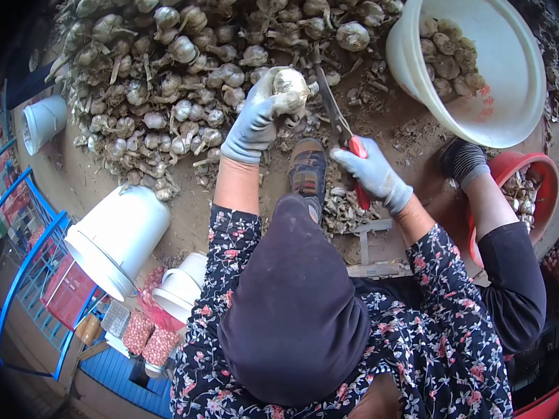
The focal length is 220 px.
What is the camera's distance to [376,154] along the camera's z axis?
0.273m

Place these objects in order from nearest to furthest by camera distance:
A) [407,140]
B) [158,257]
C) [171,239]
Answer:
[407,140], [171,239], [158,257]

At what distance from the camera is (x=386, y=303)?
12.29 inches

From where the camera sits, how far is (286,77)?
0.226m

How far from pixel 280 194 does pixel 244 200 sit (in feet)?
0.979

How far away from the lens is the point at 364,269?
44.9 centimetres

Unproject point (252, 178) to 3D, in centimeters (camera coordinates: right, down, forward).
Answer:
(-4.0, -4.6, 31.7)

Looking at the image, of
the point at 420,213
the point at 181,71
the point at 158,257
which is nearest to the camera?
the point at 420,213

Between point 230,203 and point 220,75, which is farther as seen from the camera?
point 220,75

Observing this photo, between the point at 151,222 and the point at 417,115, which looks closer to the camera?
the point at 417,115

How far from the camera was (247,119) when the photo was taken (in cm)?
25.3

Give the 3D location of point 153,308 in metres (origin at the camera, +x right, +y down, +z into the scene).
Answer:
(-0.754, 0.569, 1.009)

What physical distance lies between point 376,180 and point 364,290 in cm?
23.9

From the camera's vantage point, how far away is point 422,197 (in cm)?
49.0

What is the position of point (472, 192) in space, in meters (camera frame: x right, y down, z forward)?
(0.386, -0.039, 0.301)

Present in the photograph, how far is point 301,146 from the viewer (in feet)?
1.556

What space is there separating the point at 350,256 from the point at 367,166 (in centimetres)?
49.9

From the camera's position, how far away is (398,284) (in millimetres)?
382

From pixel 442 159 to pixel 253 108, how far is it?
0.428m

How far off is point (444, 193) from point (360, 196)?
349mm

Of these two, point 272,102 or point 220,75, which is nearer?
point 272,102

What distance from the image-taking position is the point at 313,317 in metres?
0.142

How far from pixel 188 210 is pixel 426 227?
72.0 centimetres
